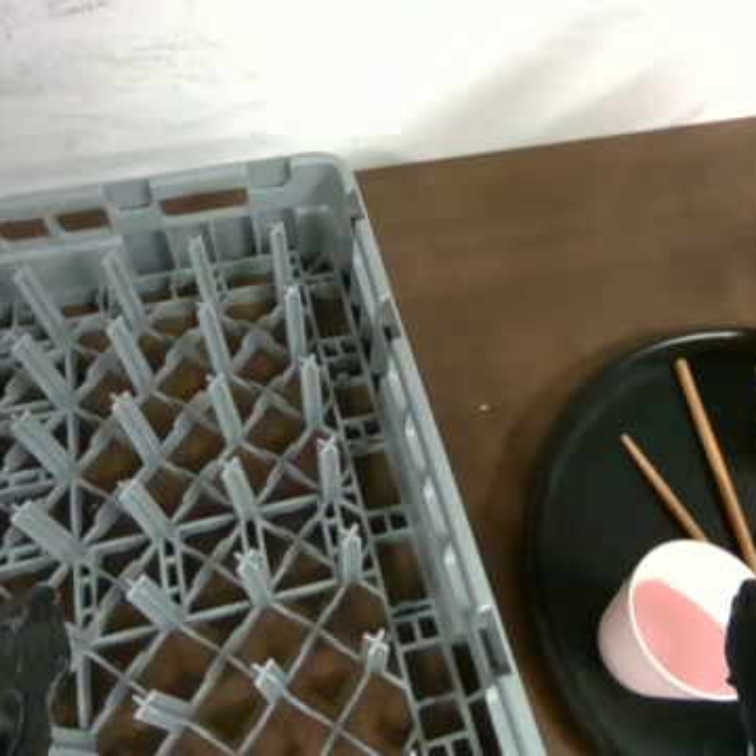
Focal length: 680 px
What forward advance puts the fingertips level with the black tray seen at [599, 521]?
1: 1106 millimeters
2: 710 millimeters
3: 456 millimeters
4: 293 millimeters
=> 4
Must the jaws be moved left so they line up with the black tray seen at [599, 521]?
1: No
2: Yes
=> 1
